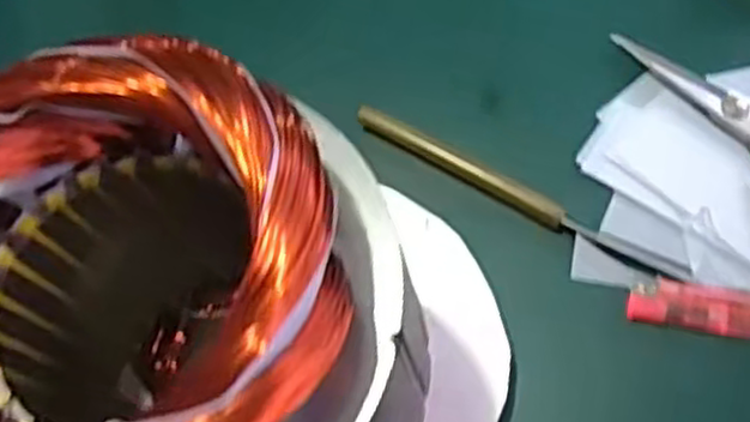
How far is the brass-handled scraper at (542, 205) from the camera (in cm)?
41.8
